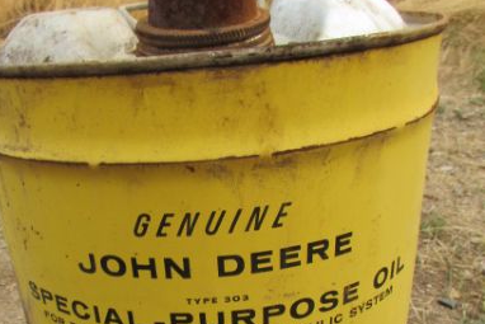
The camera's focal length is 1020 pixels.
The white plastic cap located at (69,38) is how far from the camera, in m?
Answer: 0.638 m.
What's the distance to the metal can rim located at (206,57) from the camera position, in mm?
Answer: 544 mm.
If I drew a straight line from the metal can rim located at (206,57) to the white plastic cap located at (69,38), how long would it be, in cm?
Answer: 13.1 cm.
